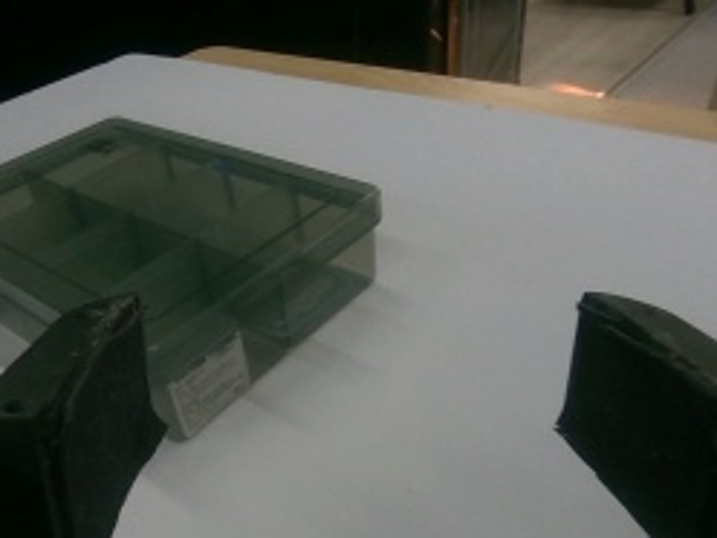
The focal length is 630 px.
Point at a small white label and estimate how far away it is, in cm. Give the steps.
Position in the image: (215, 383)
Edges: (177, 412), (245, 353)
Apparent size = sqrt((245 - 177)**2 + (412 - 353)**2) = 90 px
Physical size ~ 3.4 cm
Depth = focal length * physical size / apparent size = 630 * 3.4 / 90 = 23.8 cm
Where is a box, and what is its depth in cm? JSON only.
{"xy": [143, 209], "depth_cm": 29.1}
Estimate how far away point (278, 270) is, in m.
0.237
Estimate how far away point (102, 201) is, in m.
0.302
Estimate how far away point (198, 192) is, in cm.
30.2
